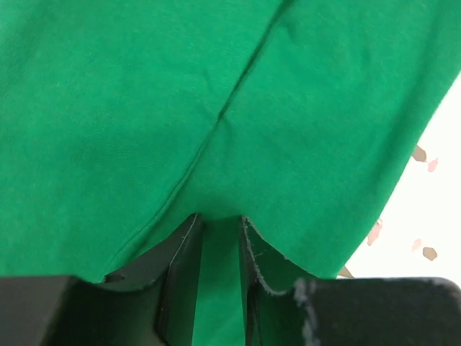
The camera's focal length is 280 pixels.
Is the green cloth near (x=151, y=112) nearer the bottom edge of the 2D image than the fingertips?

no

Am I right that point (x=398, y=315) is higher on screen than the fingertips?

no

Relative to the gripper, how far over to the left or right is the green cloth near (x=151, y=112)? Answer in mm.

32 mm to the left

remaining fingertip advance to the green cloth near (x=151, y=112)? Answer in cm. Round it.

3 cm

